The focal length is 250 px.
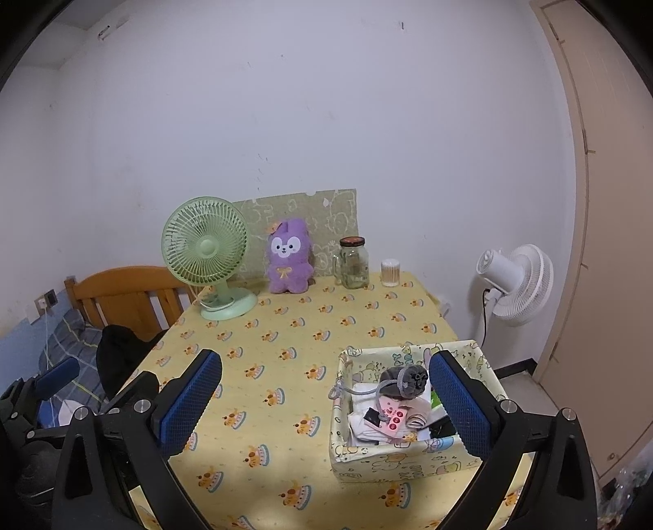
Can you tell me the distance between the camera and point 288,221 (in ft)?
2.46

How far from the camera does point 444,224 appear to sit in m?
0.77

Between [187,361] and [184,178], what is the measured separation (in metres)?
0.60

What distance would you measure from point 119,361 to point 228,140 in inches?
34.51

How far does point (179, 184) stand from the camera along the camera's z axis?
707 millimetres

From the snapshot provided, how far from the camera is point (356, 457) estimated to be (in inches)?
7.15

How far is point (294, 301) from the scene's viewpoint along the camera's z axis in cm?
68.8

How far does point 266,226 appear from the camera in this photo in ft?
2.55

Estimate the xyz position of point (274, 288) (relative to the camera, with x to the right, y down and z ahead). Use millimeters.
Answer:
(-150, 22, 742)

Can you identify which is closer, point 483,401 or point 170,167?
point 483,401

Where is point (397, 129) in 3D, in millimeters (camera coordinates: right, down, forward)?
(227, -468, 655)

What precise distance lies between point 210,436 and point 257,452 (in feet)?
0.27

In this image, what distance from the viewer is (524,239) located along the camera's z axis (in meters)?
0.77

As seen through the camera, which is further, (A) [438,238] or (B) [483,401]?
(A) [438,238]

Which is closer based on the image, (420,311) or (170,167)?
(420,311)

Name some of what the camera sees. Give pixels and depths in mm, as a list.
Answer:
- yellow printed fabric storage box (408, 465): 191 mm
- grey drawstring pouch (403, 381): 259 mm

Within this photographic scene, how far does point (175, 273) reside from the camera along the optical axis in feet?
1.69

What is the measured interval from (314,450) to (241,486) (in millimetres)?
111
